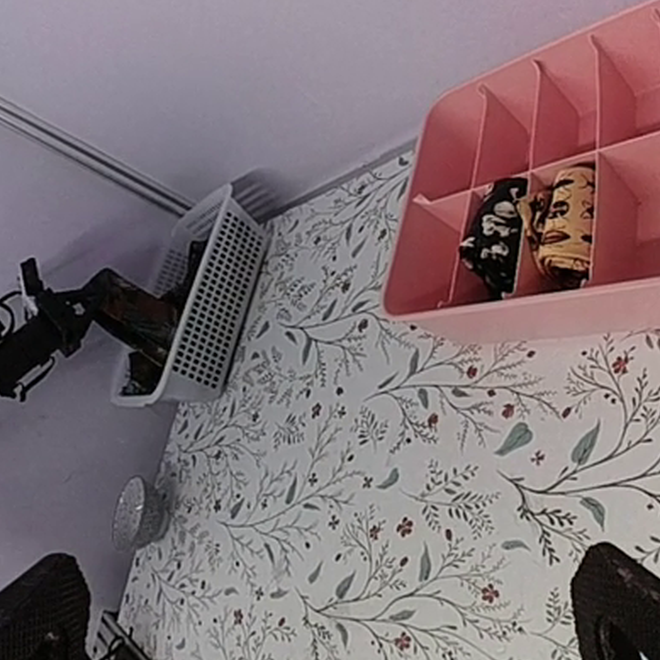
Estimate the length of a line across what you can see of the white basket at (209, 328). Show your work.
Real size ~ 32.0 cm
Edges: (161, 401), (232, 190)
Apparent size = sqrt((232 - 161)**2 + (401 - 190)**2) = 223 px
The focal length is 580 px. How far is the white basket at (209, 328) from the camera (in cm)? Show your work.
Depth = focal length * real size / apparent size = 580 * 32.0 / 223 = 83.2 cm
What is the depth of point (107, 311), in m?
0.794
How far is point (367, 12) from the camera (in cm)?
55.0
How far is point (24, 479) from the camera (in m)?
0.817
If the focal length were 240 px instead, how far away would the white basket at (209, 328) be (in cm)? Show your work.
Depth = focal length * real size / apparent size = 240 * 32.0 / 223 = 34.4 cm
